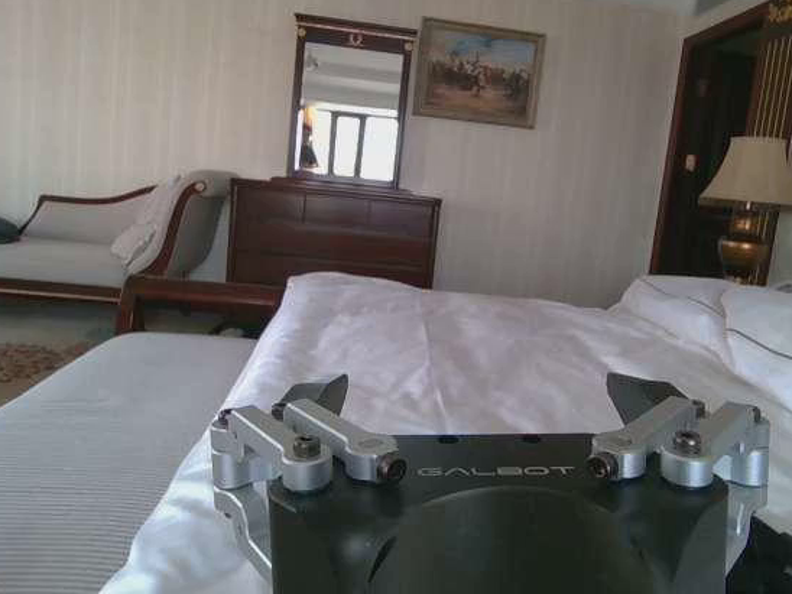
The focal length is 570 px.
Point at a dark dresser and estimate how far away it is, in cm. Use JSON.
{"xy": [292, 226], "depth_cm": 310.9}
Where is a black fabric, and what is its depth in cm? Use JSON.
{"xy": [0, 231], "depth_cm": 296.1}
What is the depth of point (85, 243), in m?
3.249
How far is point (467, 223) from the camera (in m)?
3.724
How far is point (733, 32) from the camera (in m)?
3.218
